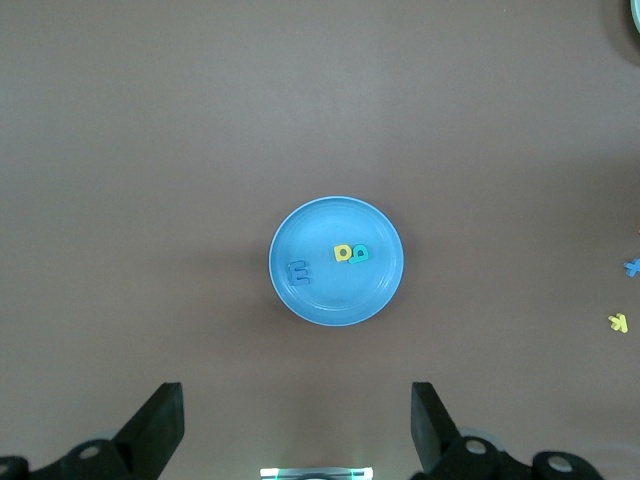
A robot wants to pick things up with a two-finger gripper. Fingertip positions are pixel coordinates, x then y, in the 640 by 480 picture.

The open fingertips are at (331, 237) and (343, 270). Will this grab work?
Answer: Yes

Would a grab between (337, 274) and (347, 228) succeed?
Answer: Yes

